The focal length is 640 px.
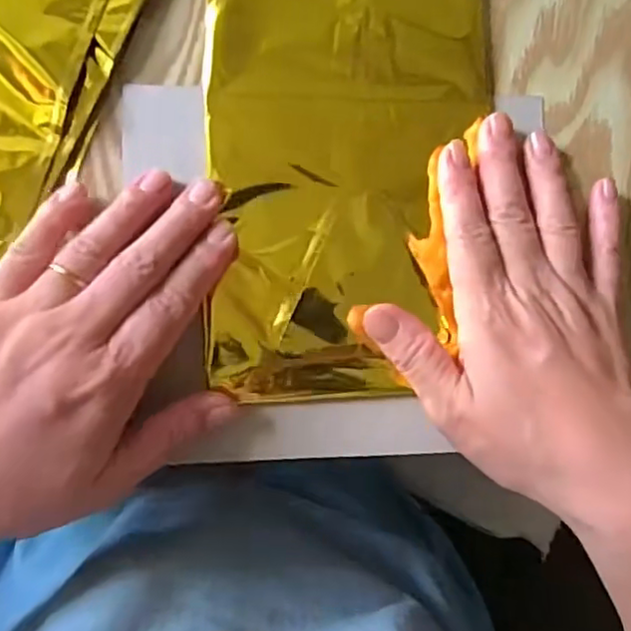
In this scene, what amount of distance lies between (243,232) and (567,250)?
5.55 inches

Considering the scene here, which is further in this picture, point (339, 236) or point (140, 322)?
point (339, 236)

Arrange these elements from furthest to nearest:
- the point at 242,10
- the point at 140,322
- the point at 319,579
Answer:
the point at 319,579, the point at 242,10, the point at 140,322

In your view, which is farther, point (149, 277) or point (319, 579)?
point (319, 579)

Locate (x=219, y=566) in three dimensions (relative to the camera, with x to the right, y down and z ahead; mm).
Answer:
(-42, 111, 295)

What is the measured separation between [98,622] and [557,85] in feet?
0.977

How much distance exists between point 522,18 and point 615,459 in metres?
0.206

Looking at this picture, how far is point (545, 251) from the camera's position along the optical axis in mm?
273

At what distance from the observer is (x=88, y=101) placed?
27.6 cm

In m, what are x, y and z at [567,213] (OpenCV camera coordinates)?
(0.112, -0.046, 0.275)

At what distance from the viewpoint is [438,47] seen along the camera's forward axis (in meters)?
0.287

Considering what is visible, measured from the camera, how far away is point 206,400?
0.877 feet

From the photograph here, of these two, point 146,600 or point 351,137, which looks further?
point 351,137

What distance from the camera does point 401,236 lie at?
0.287 metres

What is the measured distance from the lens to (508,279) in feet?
0.871

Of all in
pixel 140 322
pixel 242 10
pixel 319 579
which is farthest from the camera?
pixel 319 579

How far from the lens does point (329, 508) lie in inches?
15.13

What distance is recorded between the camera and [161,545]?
0.966 ft

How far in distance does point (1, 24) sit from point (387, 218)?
184mm

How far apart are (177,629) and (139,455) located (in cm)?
6.5

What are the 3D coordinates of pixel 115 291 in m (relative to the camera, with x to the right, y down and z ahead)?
(-0.076, -0.010, 0.249)

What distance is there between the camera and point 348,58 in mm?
284

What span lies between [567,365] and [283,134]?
155 millimetres
